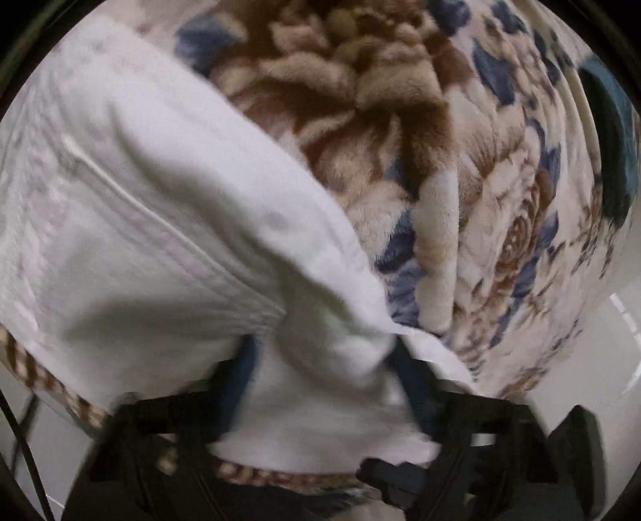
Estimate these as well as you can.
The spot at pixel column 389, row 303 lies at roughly 6.5 inches from the camera.
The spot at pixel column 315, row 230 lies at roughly 3.8 inches from the camera.
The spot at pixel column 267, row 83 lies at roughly 3.6 inches from the camera.
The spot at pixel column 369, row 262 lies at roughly 5.7 inches from the camera.
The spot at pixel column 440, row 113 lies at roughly 4.2 inches from the camera.
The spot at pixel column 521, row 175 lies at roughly 5.7 inches from the camera.
